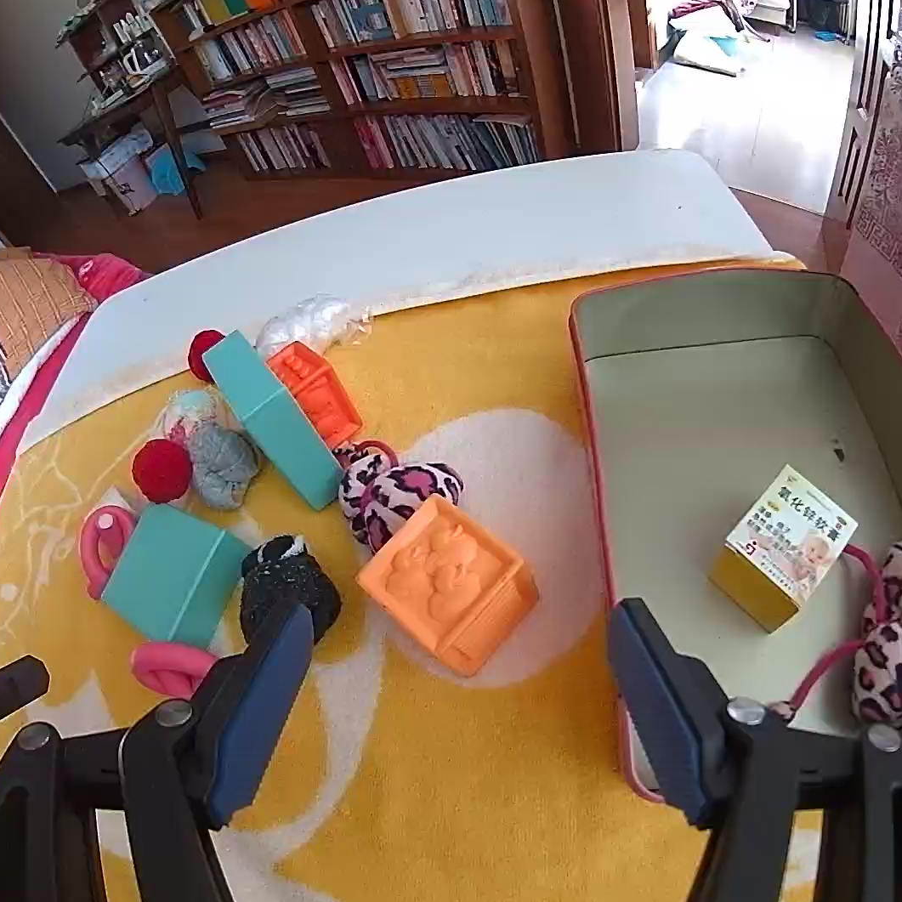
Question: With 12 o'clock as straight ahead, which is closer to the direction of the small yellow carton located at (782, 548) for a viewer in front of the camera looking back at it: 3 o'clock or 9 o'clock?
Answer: 9 o'clock.

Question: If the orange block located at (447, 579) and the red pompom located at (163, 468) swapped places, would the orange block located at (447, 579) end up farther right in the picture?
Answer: No.

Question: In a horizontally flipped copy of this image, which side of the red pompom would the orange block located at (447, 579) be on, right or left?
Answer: Left.

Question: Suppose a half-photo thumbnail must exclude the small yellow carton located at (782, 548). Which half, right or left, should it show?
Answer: Left.

